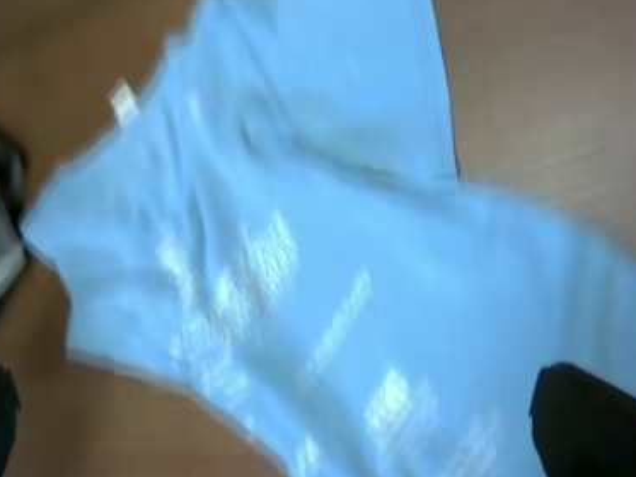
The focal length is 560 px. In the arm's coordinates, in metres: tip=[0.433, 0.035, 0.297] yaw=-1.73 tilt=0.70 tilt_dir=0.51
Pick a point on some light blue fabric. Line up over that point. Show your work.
Light blue fabric: pixel (324, 285)
Spot straight below the gripper: (489, 283)
Error right in the image ≈ -0.118 m
Error up in the image ≈ -0.007 m
Image right, in the arm's axes = (cos(yaw), sin(yaw)) = (cos(-1.73), sin(-1.73)) = (-0.159, -0.987)
Image up, in the arm's axes = (-sin(yaw), cos(yaw)) = (0.987, -0.159)
Move = error right · image right + error up · image up = -0.118 · (-0.159, -0.987) + (-0.007) · (0.987, -0.159) = (0.012, 0.118) m
Target = tip + move = (0.433, 0.035) + (0.012, 0.118) = (0.445, 0.153) m
Length of the move = √(0.012² + 0.118²) = 0.119 m
Lined up before moving (within 0.02 m)? 0.119 ≥ 0.02, so no
